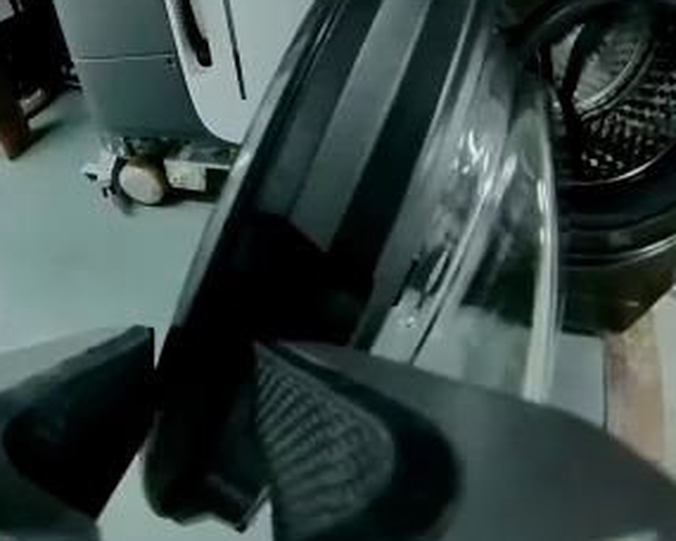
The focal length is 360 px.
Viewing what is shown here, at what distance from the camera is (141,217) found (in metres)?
0.88

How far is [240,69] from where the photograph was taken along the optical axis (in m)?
0.57

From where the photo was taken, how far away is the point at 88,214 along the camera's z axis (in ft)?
2.83

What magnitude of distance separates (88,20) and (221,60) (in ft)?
1.01

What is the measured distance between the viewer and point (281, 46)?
21.65 inches

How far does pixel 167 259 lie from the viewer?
2.703 feet

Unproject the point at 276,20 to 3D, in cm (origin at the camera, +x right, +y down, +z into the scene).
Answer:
(-8.0, -41.8, 50.9)

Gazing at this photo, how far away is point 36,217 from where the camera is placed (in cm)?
82.8

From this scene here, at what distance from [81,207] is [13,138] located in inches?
20.67

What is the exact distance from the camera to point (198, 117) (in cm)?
65.7

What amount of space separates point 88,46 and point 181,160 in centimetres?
36.6

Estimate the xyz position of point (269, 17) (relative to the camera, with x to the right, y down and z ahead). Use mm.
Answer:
(-91, -420, 503)

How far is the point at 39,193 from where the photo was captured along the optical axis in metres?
0.88

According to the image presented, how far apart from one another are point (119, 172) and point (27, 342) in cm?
50.8

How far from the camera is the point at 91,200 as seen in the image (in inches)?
35.15

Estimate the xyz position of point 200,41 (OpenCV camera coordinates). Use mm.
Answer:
(-228, -409, 524)

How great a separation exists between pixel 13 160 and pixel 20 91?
15.08 inches
